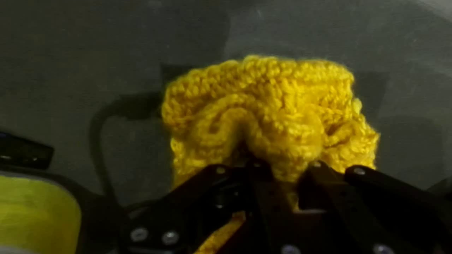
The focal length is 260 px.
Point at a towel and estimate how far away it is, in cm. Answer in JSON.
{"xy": [268, 88], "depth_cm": 12.9}
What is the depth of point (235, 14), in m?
0.136
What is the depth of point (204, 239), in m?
0.107
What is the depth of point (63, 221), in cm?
14.0
